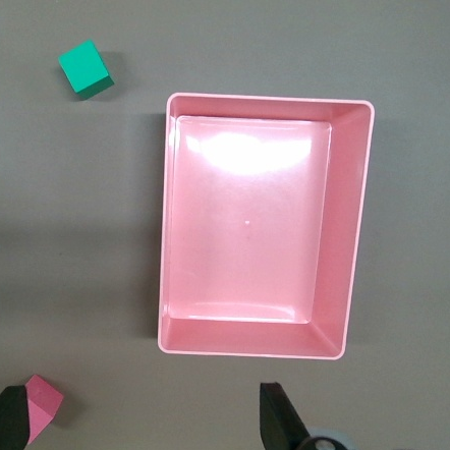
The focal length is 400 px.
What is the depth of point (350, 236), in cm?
49.2
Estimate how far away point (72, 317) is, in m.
0.609
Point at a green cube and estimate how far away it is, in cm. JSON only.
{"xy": [82, 65], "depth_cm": 49.3}
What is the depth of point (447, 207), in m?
0.568
